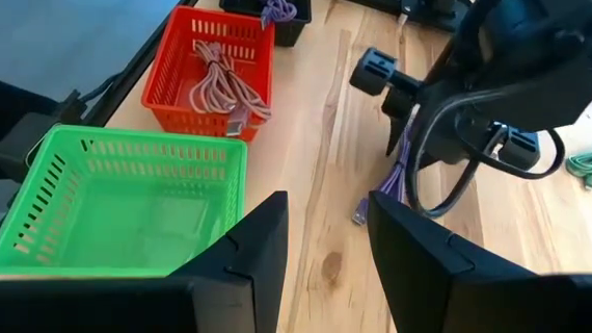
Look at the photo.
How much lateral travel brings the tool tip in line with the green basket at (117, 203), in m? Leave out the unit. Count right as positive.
-0.171
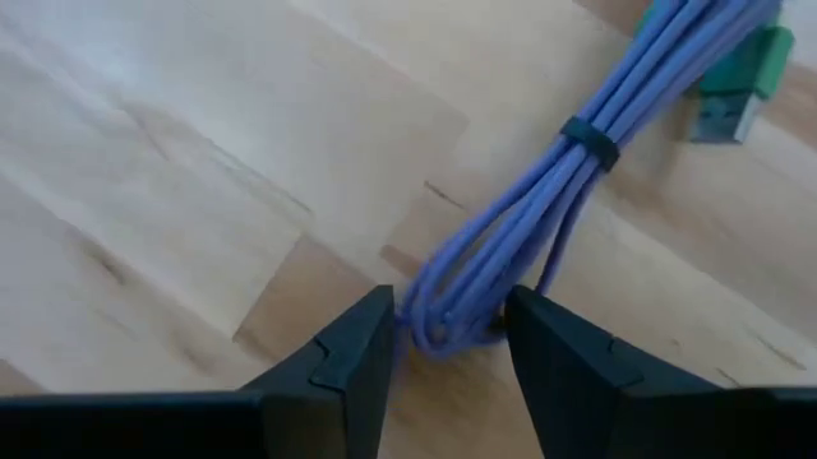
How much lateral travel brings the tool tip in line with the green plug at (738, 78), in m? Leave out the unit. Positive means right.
0.070
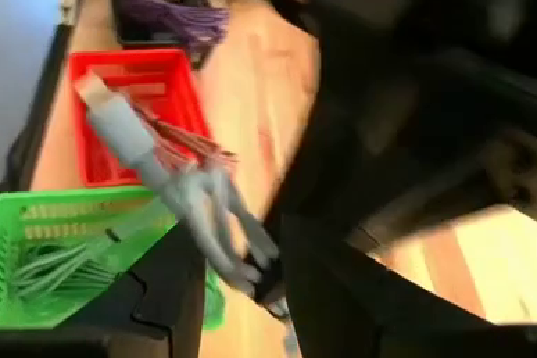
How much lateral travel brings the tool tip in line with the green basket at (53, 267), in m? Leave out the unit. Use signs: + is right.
-0.124
